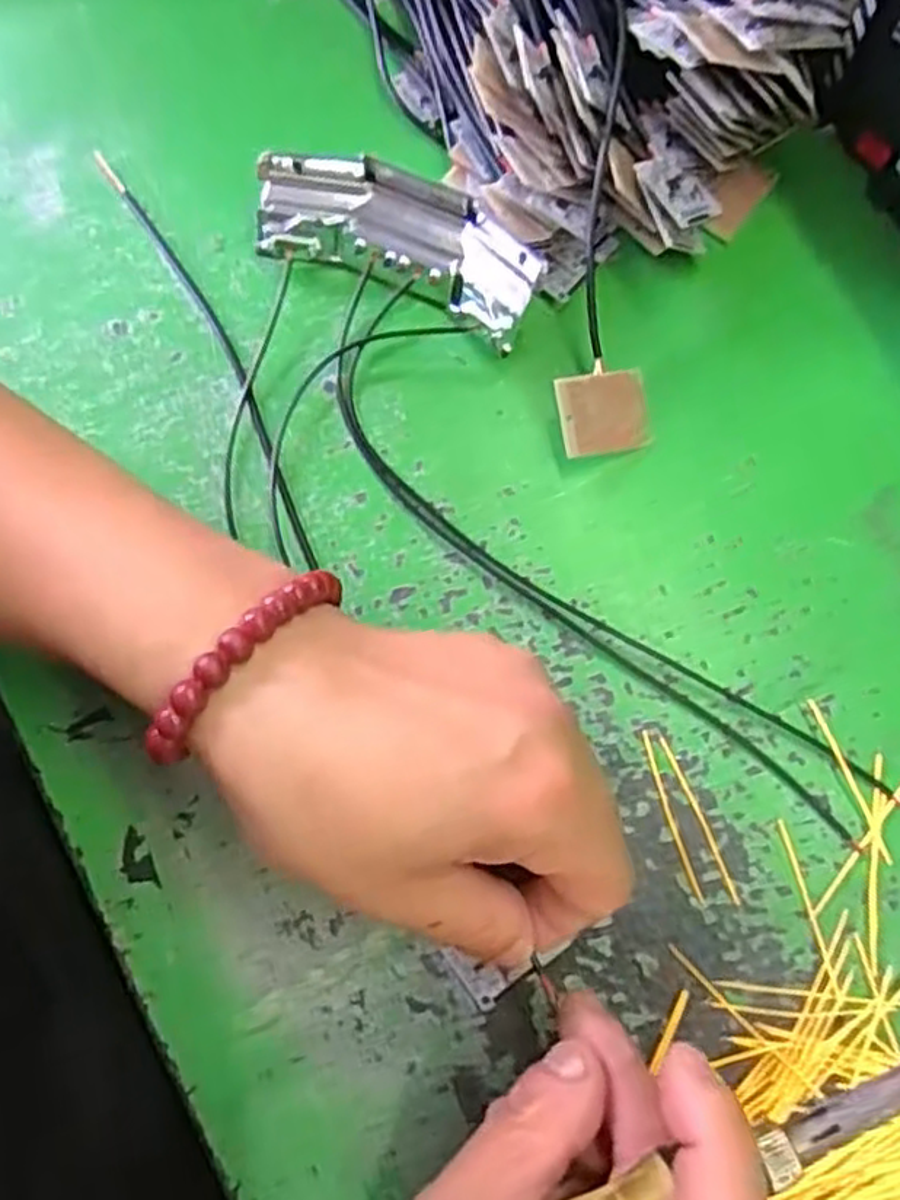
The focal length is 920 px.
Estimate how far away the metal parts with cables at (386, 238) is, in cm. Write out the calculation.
Edge pixels: (257, 178), (536, 291)
Actual size ≈ 10.1 cm
Apparent size = √((536 − 257)² + (291 − 178)²) = 301 px
Distance = focal length × actual size / apparent size = 920 × 10.1 / 301 = 30.9 cm
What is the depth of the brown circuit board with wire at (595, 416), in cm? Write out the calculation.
Edge pixels: (599, 362), (599, 456)
Actual size ≈ 3.1 cm
Apparent size = 456 − 362 = 94 px
Distance = focal length × actual size / apparent size = 920 × 3.1 / 94 = 30.3 cm
